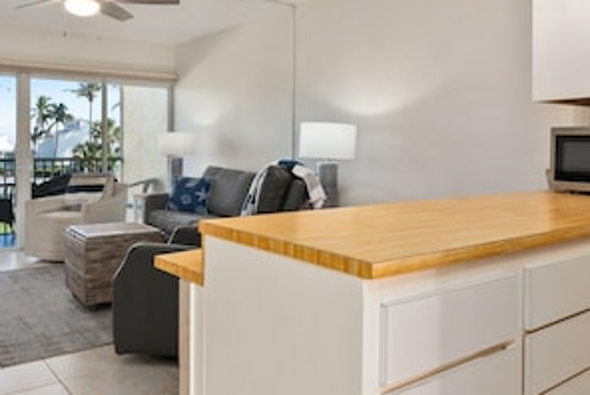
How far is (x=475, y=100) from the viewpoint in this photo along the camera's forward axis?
3.72 m

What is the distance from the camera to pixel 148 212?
19.1 feet

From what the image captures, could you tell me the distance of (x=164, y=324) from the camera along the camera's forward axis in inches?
114

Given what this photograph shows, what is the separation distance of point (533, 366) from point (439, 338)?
1.36 ft

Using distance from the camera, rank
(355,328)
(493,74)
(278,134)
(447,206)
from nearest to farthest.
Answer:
(355,328) < (447,206) < (493,74) < (278,134)

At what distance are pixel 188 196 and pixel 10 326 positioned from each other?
2421mm

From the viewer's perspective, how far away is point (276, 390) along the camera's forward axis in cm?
135

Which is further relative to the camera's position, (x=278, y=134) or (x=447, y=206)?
(x=278, y=134)

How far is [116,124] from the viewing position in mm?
6752

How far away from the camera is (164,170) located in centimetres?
705

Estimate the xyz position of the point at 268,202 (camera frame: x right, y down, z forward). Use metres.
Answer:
(-0.20, 0.02, 4.01)

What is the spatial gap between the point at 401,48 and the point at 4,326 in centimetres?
334

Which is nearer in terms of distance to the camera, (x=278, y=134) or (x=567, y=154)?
(x=567, y=154)

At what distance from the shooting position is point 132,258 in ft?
9.43

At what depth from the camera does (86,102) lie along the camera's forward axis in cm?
648

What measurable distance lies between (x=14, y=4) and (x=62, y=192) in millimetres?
1991

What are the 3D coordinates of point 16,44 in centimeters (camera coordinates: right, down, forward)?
(-301, -166, 579)

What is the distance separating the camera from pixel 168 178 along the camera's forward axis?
6.77 meters

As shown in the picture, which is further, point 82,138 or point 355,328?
point 82,138

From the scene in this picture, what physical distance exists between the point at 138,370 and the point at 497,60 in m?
2.81

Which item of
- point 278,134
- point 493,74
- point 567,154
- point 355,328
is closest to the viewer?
point 355,328

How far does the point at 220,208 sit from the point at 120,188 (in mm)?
1159

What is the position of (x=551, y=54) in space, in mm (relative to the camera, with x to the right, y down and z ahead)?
(1198, -678, 2607)
